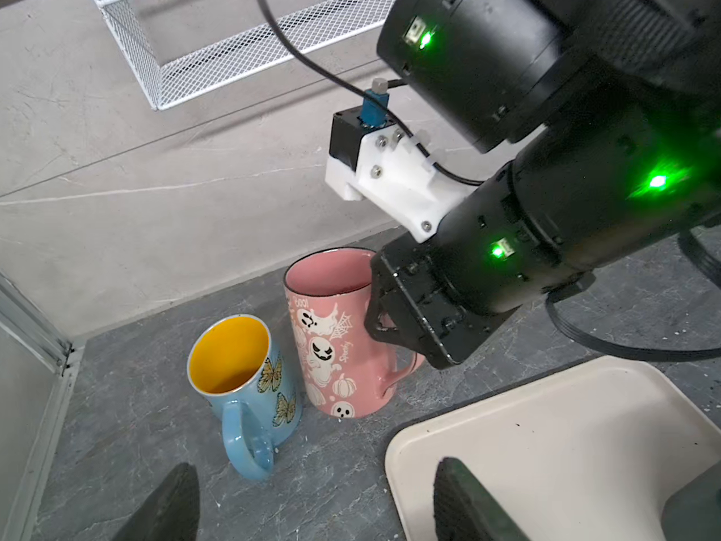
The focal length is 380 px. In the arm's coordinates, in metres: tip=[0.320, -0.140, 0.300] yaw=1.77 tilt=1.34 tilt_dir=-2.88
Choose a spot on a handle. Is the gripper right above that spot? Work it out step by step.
Handle: at (239, 437)
Where the gripper would land: below the picture
Error right in the picture ≈ -0.109 m
Error up in the picture ≈ 0.119 m
Picture right, in the arm's axes = (cos(yaw), sin(yaw)) = (cos(1.77), sin(1.77)) = (-0.198, 0.980)
Picture up, in the arm's axes = (-sin(yaw), cos(yaw)) = (-0.980, -0.198)
Move = error right × picture right + error up × picture up = -0.109 × (-0.198, 0.980) + 0.119 × (-0.980, -0.198) = (-0.095, -0.130) m
Goal = tip + move = (0.320, -0.140) + (-0.095, -0.130) = (0.225, -0.270) m
Distance to move = √((-0.095)² + (-0.130)²) = 0.161 m
Lined up (within 0.02 m)? 0.161 ≥ 0.02, so no
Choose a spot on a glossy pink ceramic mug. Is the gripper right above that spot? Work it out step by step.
Glossy pink ceramic mug: at (352, 376)
Where the gripper would land: below the picture
Error right in the picture ≈ -0.006 m
Error up in the picture ≈ 0.141 m
Picture right, in the arm's axes = (cos(yaw), sin(yaw)) = (cos(1.77), sin(1.77)) = (-0.198, 0.980)
Picture up, in the arm's axes = (-sin(yaw), cos(yaw)) = (-0.980, -0.198)
Move = error right × picture right + error up × picture up = -0.006 × (-0.198, 0.980) + 0.141 × (-0.980, -0.198) = (-0.137, -0.034) m
Goal = tip + move = (0.320, -0.140) + (-0.137, -0.034) = (0.183, -0.174) m
Distance to move = √((-0.137)² + (-0.034)²) = 0.141 m
Lined up (within 0.02 m)? 0.141 ≥ 0.02, so no
